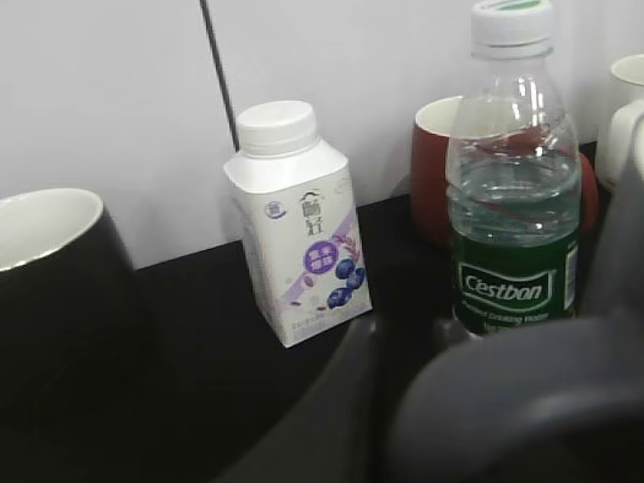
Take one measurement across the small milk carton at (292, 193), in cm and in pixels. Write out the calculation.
True span ≈ 12.6 cm
Opposite edges: (270, 101), (326, 329)
Apparent span = √((326 - 270)² + (329 - 101)²) = 235 px
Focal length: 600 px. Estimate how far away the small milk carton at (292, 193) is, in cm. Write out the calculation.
Depth = focal length × true span / apparent span = 600 × 12.6 / 235 = 32.2 cm
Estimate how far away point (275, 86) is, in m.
0.399
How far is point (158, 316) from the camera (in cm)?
35.7
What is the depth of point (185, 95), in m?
0.377
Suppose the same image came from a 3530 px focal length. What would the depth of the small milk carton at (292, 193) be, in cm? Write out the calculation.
Depth = focal length × true span / apparent span = 3530 × 12.6 / 235 = 189.3 cm
